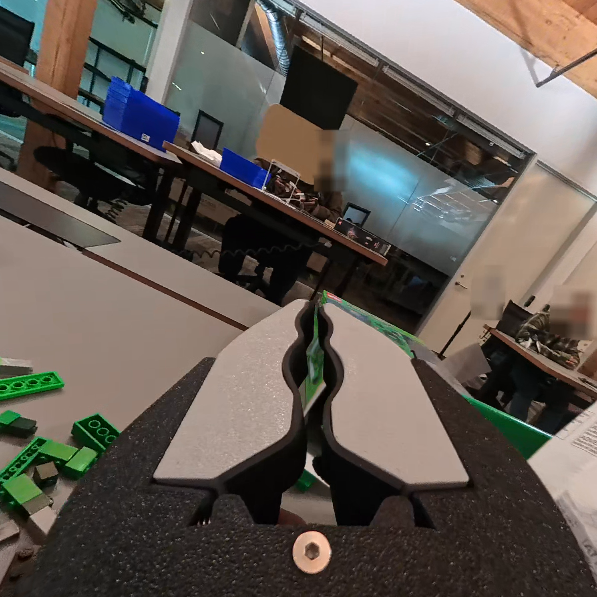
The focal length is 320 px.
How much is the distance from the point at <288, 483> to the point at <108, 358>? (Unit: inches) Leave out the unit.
10.8
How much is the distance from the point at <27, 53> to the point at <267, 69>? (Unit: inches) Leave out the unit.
78.6
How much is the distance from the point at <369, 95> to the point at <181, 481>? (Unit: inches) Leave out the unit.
163.7
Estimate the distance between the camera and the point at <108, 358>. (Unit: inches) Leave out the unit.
11.4
